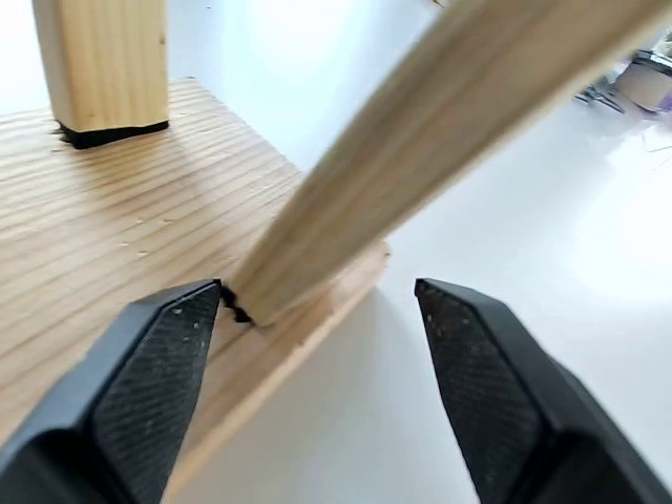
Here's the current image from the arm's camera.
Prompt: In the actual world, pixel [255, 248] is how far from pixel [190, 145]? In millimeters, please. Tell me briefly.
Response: Roughly 94 millimeters.

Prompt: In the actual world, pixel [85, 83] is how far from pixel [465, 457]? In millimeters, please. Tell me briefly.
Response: Roughly 171 millimeters.

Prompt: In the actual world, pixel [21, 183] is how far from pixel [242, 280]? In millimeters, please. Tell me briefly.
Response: Roughly 92 millimeters.

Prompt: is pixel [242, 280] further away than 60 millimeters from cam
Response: Yes

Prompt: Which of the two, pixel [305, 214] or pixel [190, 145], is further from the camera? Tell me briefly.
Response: Farther: pixel [190, 145]

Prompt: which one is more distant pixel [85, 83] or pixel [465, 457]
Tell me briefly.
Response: The more distant is pixel [85, 83].

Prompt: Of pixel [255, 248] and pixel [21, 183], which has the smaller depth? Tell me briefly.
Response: Pixel [255, 248] is closest.

